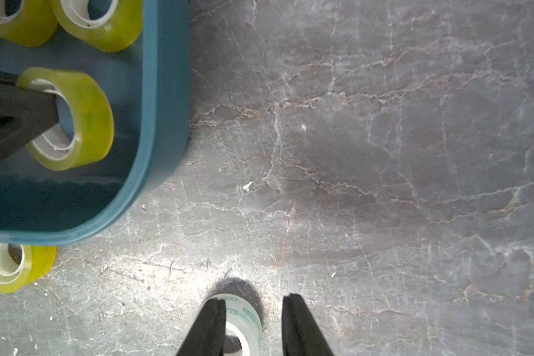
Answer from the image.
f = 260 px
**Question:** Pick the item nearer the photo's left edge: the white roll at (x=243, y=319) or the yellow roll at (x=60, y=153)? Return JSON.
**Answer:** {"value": "the yellow roll"}

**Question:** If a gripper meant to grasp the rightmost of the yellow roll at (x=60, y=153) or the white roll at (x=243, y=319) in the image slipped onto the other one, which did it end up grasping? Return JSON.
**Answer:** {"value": "the yellow roll"}

